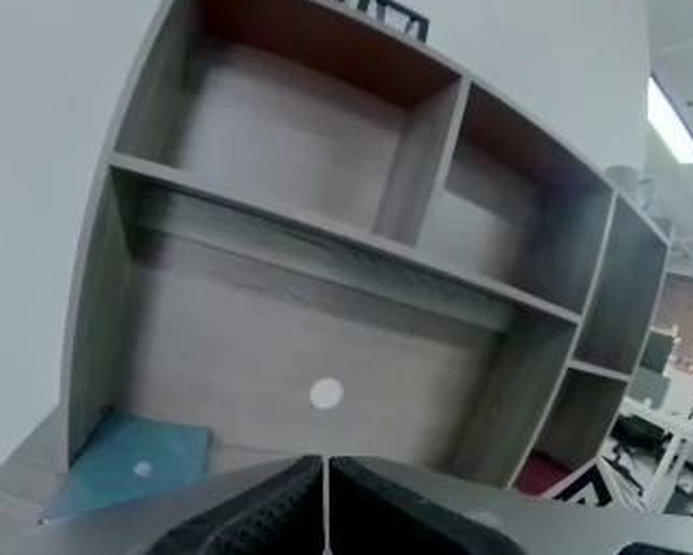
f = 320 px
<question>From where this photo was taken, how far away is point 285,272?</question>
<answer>0.422 m</answer>
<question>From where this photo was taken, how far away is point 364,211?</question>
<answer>0.443 m</answer>
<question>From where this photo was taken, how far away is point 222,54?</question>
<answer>0.359 m</answer>
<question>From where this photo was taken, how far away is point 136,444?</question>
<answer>0.327 m</answer>
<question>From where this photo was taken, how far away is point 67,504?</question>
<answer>0.204 m</answer>
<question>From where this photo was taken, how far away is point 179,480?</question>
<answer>0.303 m</answer>
